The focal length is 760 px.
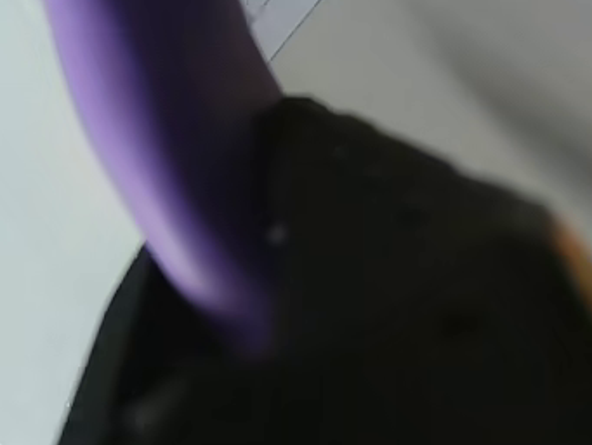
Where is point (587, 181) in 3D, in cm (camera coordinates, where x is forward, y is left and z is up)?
(35.0, -14.4, 2.1)

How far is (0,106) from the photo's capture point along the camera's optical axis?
0.51 metres

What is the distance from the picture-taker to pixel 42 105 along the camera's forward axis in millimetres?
521

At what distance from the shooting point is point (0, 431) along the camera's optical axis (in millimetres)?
473

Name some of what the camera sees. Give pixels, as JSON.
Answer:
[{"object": "brinjal", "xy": [157, 143]}]

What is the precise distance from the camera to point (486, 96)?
1.192 feet

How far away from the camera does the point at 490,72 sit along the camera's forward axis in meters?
0.35

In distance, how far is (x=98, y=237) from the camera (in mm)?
529

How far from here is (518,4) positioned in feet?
1.00

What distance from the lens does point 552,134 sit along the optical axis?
0.35 metres

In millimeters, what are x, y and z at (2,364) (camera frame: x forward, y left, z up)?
(484, 207, -98)
